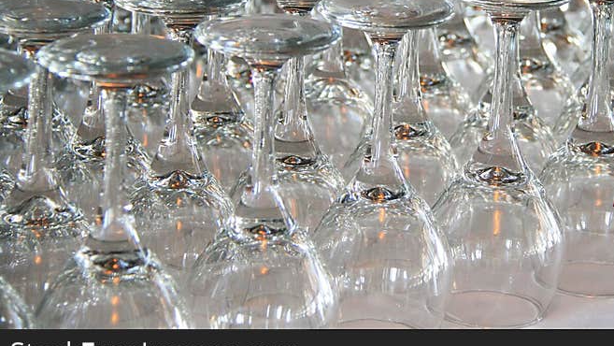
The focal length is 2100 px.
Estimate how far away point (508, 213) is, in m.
1.067
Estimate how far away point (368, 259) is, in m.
1.042
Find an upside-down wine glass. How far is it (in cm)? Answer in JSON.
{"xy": [602, 153], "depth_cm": 110.6}
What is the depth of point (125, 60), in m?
0.911
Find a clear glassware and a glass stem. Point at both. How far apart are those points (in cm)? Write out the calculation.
Clear glassware: pixel (500, 185), depth ≈ 106.4 cm
Glass stem: pixel (264, 154), depth ≈ 97.7 cm
Gap across the image ≈ 11.5 cm
Depth gap = 106.4 - 97.7 = 8.7 cm
Straight-line distance = √(gap across the image² + depth gap²) = √(11.5² + 8.7²) = 14.4 cm
